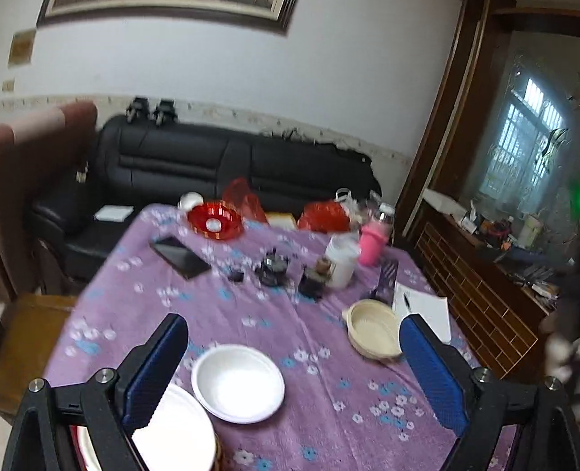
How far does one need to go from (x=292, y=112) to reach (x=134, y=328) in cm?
164.2

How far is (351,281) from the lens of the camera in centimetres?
72.4

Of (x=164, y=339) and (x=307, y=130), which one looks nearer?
(x=164, y=339)

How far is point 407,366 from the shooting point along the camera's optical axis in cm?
49.4

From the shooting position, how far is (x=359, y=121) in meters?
1.797

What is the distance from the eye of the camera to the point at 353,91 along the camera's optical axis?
1.677m

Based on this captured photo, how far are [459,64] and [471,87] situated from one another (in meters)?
0.297

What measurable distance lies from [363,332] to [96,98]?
2018 millimetres

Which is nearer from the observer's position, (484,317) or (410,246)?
(484,317)

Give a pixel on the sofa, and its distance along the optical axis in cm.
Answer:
(223,169), 151.1 cm

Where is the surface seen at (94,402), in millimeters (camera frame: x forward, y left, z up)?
(54, 57, -48)

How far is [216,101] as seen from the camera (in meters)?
1.573

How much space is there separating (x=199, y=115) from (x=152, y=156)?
41.8cm

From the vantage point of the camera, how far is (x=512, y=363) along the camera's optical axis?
0.787 m

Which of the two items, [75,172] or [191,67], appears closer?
[75,172]

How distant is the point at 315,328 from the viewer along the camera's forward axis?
1.773 feet

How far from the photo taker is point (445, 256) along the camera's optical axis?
4.337 feet

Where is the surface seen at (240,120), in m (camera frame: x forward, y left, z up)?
(1.657, 0.321, 0.744)
